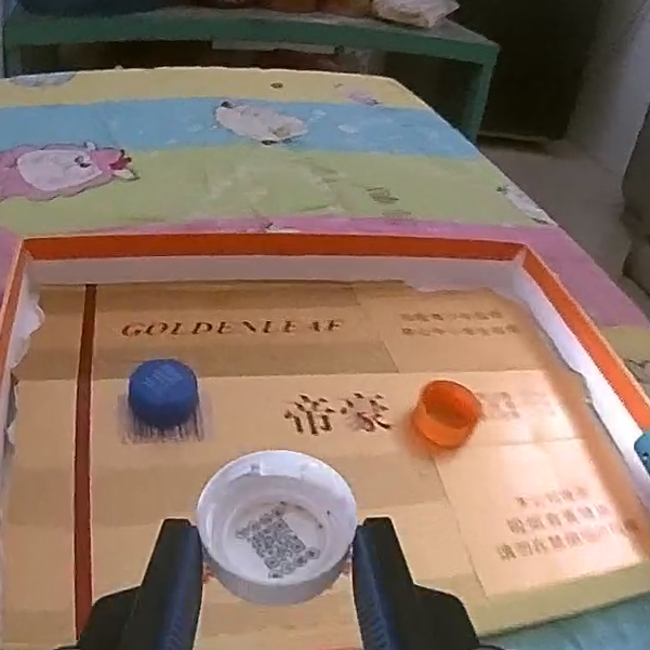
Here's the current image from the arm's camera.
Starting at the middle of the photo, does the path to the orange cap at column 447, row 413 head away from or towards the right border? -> Towards
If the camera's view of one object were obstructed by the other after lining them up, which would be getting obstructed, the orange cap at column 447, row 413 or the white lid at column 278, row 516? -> The orange cap
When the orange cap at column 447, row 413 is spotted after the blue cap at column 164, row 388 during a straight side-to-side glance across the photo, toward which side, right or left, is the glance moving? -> Right
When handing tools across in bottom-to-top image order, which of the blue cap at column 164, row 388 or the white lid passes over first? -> The white lid
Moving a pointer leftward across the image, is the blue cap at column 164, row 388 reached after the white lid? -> Yes
